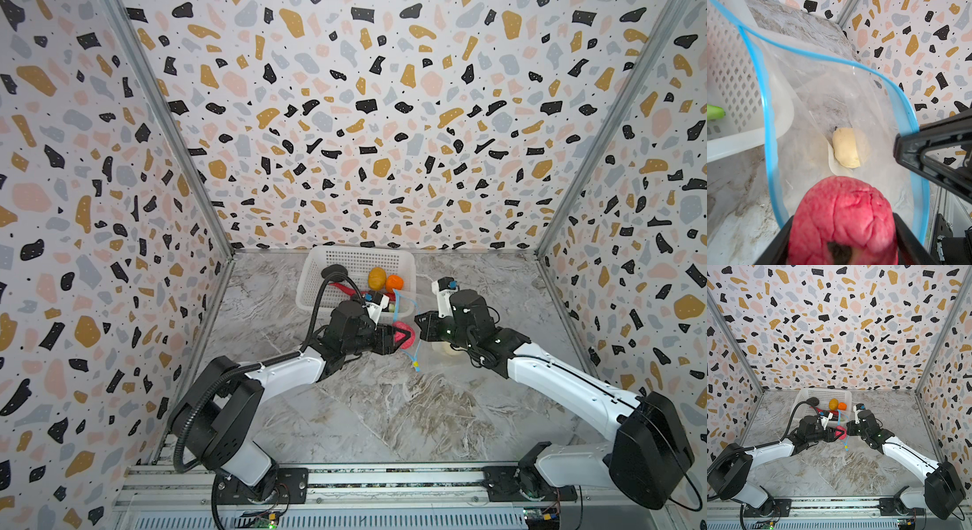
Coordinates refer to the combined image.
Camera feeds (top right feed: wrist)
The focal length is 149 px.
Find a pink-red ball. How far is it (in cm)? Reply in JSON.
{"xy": [843, 210], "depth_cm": 6.9}
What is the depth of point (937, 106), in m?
0.56
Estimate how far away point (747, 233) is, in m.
0.17
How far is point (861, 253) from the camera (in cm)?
6.3
